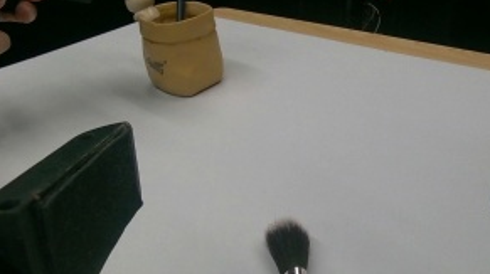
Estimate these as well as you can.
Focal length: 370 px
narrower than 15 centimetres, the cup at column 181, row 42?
yes
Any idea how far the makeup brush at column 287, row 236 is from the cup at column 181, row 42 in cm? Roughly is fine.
22
